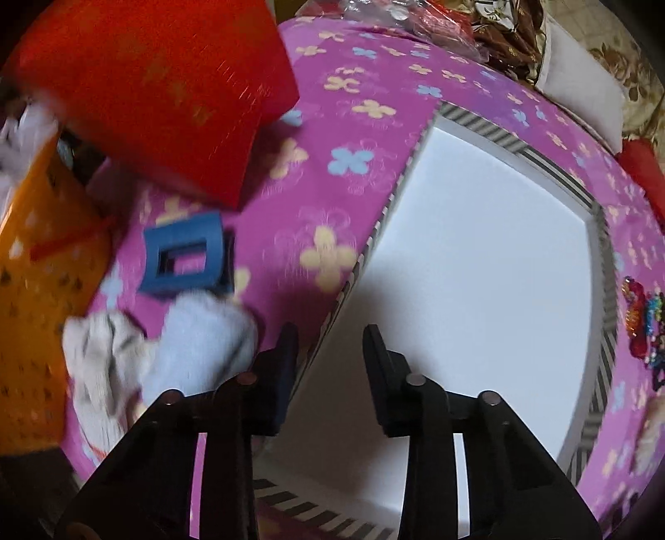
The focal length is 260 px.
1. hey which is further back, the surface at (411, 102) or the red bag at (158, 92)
surface at (411, 102)
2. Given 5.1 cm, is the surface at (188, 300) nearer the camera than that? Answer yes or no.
no
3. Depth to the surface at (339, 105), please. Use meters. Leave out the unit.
0.240
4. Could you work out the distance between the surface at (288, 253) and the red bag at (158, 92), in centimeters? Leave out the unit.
12.7
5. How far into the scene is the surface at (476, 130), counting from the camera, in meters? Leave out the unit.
0.201
